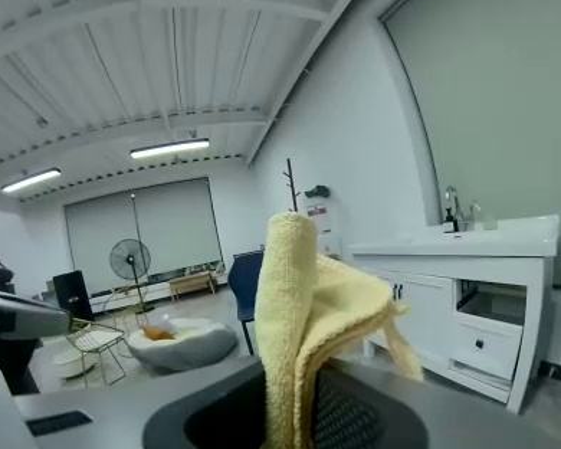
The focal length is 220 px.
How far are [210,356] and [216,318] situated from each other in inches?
41.59

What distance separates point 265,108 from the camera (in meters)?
3.344

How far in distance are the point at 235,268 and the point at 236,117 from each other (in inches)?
99.50

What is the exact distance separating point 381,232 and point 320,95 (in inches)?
65.83

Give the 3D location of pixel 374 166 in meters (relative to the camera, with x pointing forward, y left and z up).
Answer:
(1.687, -0.772, 0.496)

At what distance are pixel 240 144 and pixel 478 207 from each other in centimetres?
438.1

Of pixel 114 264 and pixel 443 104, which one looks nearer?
pixel 443 104

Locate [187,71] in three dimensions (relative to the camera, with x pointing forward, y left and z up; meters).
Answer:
(2.166, 1.070, 1.764)

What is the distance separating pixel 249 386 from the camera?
0.073 metres

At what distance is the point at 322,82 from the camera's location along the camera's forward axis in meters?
2.178

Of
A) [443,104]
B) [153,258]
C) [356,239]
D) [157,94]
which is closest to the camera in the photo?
[443,104]

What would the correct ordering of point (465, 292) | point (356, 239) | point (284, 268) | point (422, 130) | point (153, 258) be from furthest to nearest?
point (153, 258) > point (356, 239) > point (422, 130) > point (465, 292) > point (284, 268)

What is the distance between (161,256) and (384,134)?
4.473 m

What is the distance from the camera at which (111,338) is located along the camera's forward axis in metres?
1.273

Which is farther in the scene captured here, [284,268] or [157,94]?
[157,94]

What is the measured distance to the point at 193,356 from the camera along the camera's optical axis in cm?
151.2

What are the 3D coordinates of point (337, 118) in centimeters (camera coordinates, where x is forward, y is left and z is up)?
(205.3, -55.5, 107.5)

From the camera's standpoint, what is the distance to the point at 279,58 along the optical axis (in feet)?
7.568

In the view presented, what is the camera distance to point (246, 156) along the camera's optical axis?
492.2 centimetres

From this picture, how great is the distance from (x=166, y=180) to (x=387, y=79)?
443.6cm

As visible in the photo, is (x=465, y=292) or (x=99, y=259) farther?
(x=99, y=259)

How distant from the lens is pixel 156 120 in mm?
2818

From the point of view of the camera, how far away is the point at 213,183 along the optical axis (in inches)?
184.71
